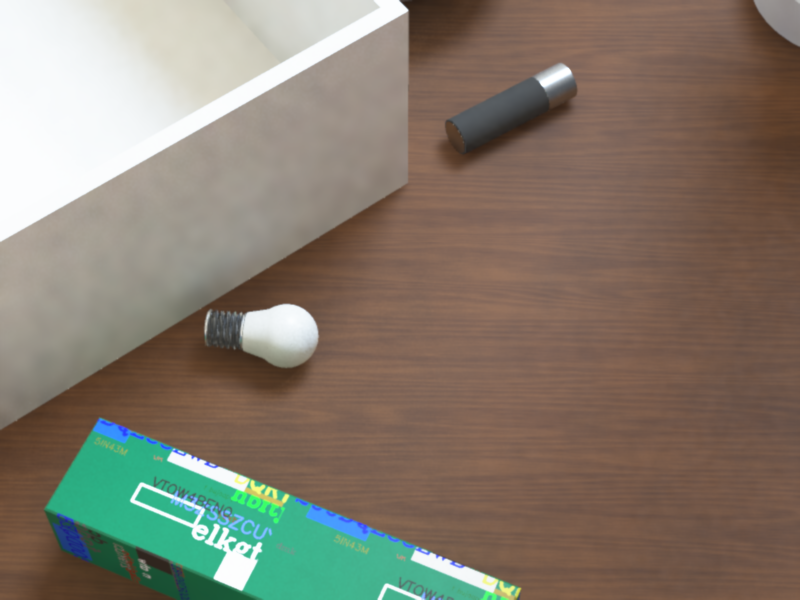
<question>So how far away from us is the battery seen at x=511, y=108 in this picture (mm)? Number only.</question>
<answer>796</answer>
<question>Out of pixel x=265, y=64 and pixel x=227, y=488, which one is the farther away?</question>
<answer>pixel x=265, y=64</answer>
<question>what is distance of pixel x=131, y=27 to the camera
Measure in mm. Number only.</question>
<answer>842</answer>
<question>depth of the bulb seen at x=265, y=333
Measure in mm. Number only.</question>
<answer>722</answer>
